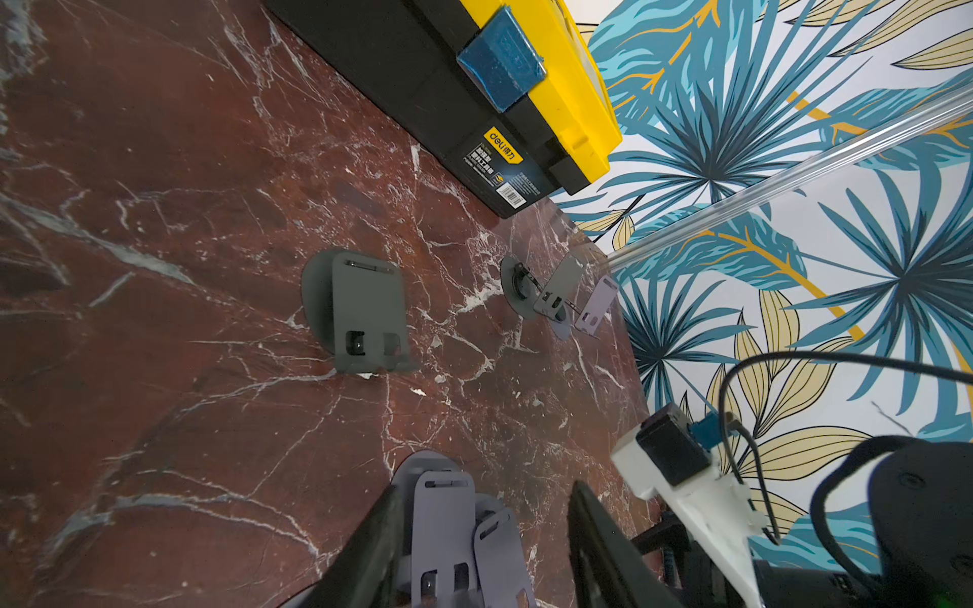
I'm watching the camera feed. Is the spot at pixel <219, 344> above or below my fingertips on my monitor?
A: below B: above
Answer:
B: above
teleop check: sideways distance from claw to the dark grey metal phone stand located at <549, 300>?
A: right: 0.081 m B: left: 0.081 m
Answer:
A: right: 0.081 m
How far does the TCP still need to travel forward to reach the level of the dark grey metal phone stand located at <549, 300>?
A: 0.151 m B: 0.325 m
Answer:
B: 0.325 m
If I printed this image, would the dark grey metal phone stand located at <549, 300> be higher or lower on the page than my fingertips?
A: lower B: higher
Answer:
B: higher
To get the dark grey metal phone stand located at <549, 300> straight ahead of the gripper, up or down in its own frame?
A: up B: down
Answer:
B: down
